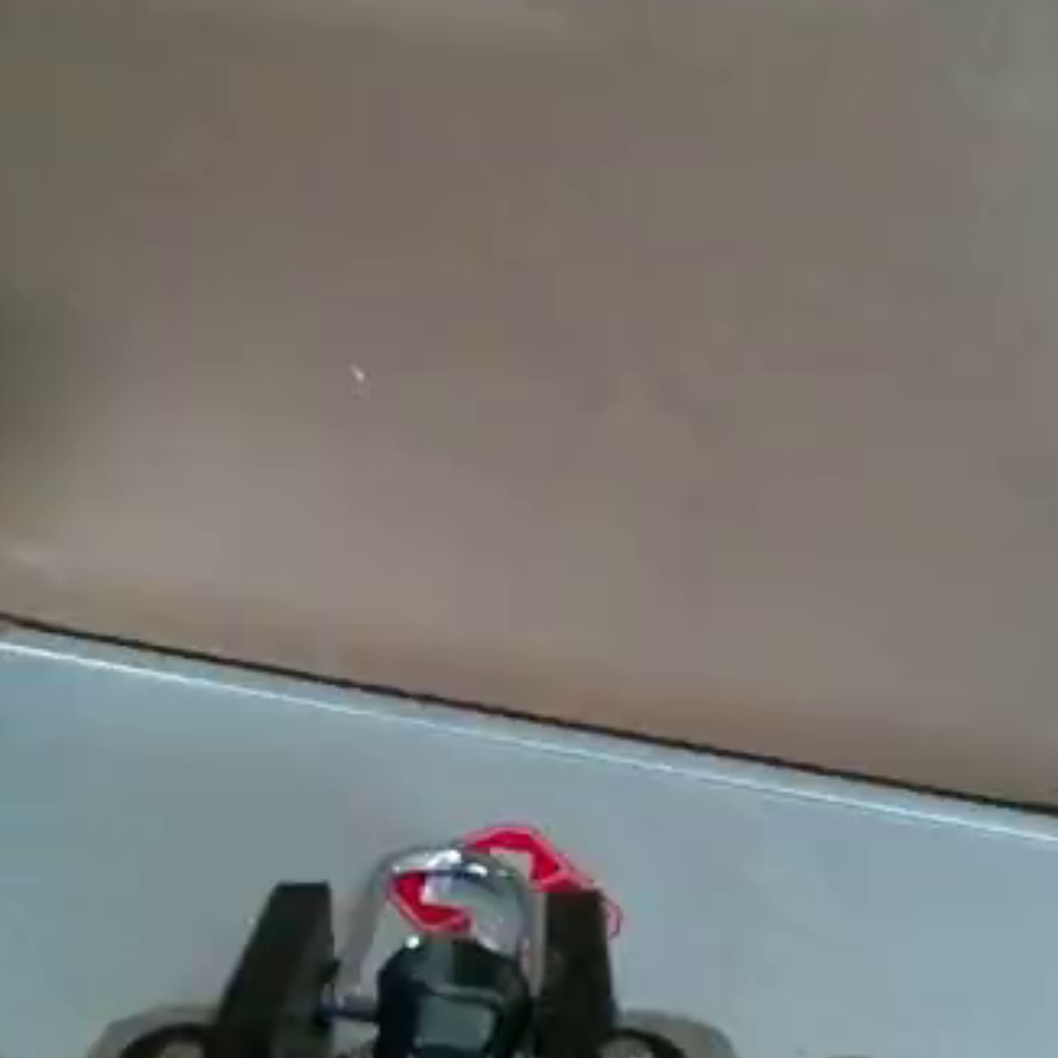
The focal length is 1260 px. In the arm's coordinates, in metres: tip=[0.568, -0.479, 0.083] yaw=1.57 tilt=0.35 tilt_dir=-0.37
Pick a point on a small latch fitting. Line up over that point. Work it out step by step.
Small latch fitting: at (449, 984)
Going straight down, the gripper lands at: (442, 955)
Error right in the image ≈ 0.005 m
Error up in the image ≈ 0.014 m, ignoring height (the point only appears below the landing spot because of the viewpoint)
Image right, in the arm's axes = (cos(yaw), sin(yaw)) = (cos(1.57), sin(1.57)) = (0.001, 1.000)
Image up, in the arm's axes = (-sin(yaw), cos(yaw)) = (-1.000, 0.001)
Move = error right · image right + error up · image up = 0.005 · (0.001, 1.000) + 0.014 · (-1.000, 0.001) = (-0.014, 0.005) m
Goal = tip + move = (0.568, -0.479) + (-0.014, 0.005) = (0.554, -0.474) m
Distance to move = √((-0.014)² + 0.005²) = 0.015 m
Lined up to begin with (within 0.02 m)? 0.015 < 0.02, so yes
